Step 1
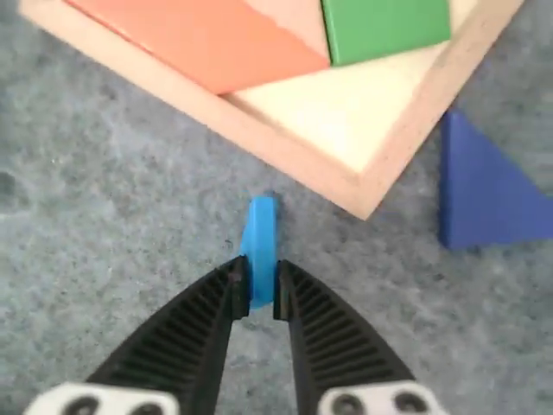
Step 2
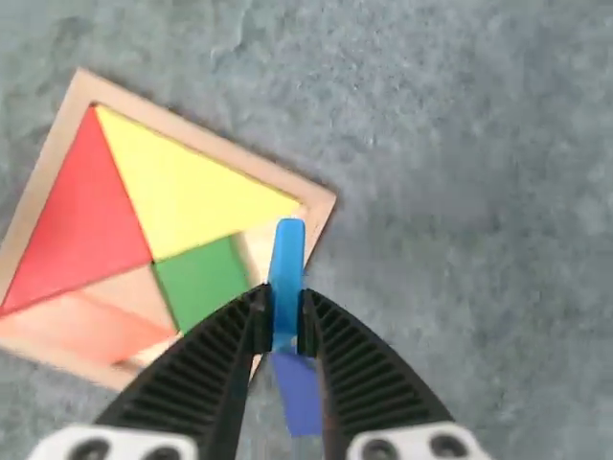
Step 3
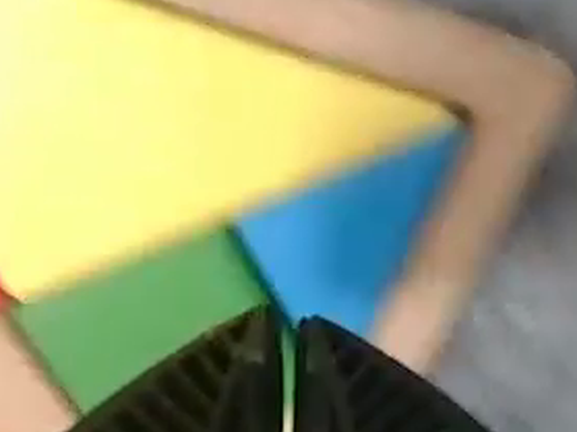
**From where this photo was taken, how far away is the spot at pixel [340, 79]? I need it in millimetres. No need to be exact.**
About 129 mm

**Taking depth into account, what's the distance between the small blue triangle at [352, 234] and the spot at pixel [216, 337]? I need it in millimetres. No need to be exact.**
About 31 mm

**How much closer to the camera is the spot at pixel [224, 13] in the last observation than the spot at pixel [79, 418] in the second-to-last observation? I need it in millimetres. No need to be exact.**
84 mm

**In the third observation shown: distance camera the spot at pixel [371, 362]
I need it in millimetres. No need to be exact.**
About 117 mm

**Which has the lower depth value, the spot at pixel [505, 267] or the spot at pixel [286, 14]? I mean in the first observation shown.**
The spot at pixel [286, 14]

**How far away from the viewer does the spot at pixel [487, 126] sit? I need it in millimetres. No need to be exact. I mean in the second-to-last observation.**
About 213 mm

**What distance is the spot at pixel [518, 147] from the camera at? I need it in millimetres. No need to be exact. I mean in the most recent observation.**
About 134 mm

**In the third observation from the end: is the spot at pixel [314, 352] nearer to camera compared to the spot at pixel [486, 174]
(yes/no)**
Yes

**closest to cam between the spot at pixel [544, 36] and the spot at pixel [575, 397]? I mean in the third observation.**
The spot at pixel [544, 36]

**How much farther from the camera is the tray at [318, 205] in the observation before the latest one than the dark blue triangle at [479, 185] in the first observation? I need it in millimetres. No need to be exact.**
73 mm

